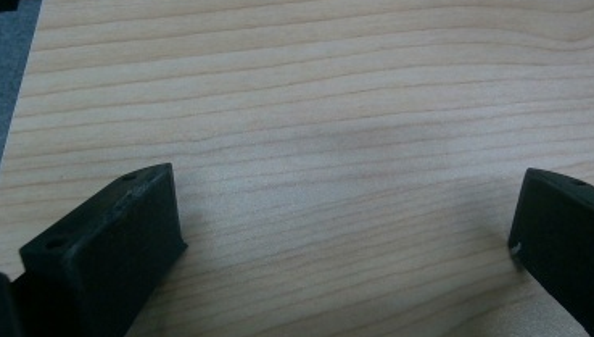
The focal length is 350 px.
estimated 3D distance, the point at (441, 181) to the point at (322, 310) (cm):
5.1
camera depth of the point at (340, 158) (cm):
10.7
range the point at (340, 158) to the point at (277, 271) (cm):
3.8
farther from lens, the point at (53, 70) or the point at (277, 271):
point at (53, 70)
the point at (441, 181) camera depth (cm):
10.3
depth at the point at (424, 165) (cm):
10.5
lens-to-point at (322, 310) distance (cm):
8.9
measured distance the point at (142, 331) to the point at (53, 70) (cm):
9.4
